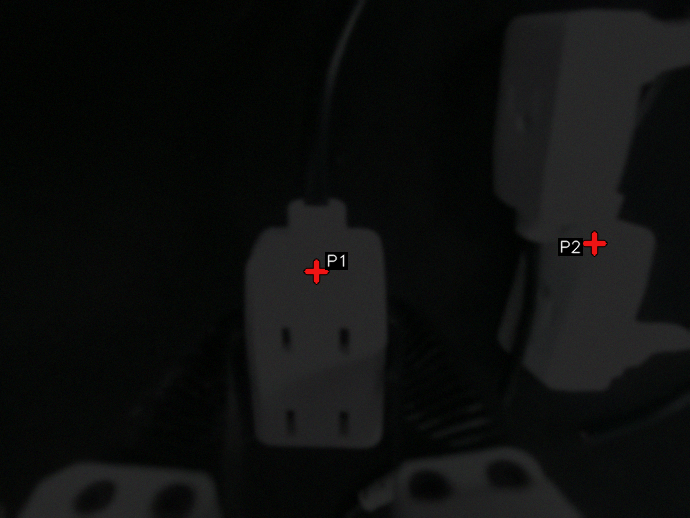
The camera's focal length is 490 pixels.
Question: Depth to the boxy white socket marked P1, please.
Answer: 104 mm

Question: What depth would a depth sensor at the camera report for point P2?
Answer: 132 mm

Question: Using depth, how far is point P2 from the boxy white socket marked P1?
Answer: 79 mm

